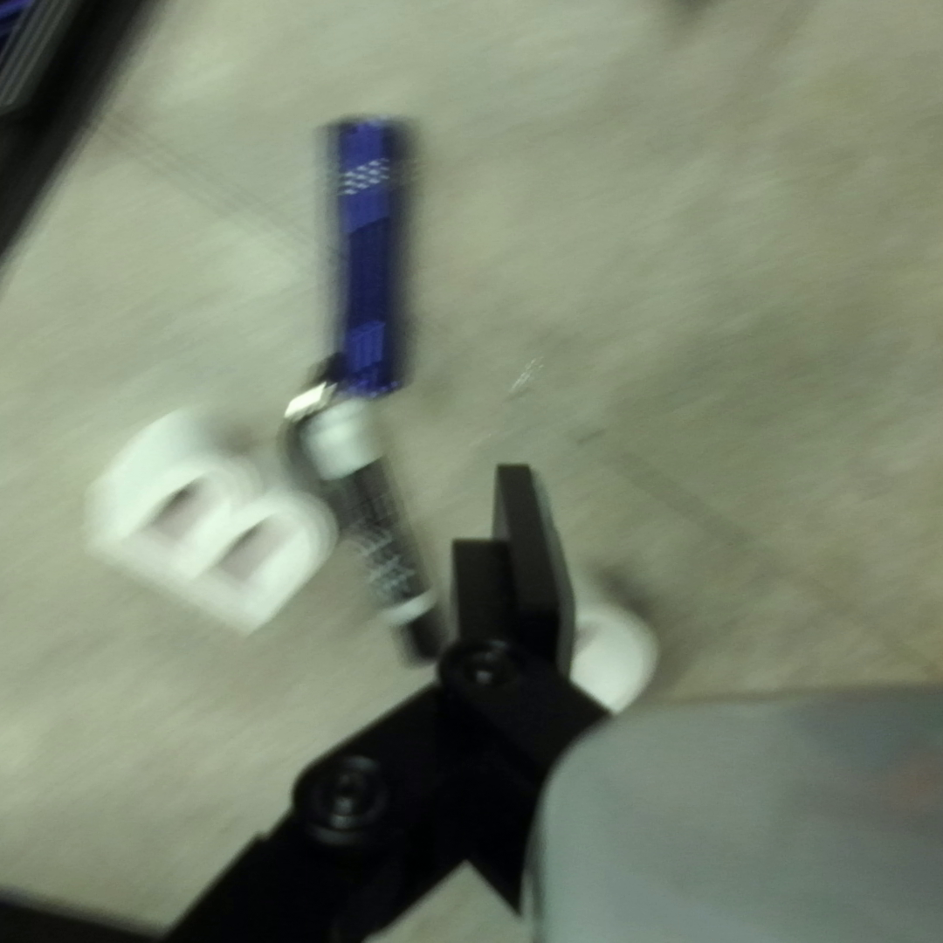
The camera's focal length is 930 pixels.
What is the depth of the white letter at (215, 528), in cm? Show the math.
True size ≈ 7.8 cm
Edges: (113, 457), (301, 588)
Size in the image = sqrt((301 - 113)^2 + (588 - 457)^2) = 229 px
Distance from the camera = focal length * true size / size in the image = 930 * 7.8 / 229 = 31.7 cm
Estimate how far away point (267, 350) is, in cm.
32.1
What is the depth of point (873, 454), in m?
0.419
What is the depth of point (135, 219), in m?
0.291
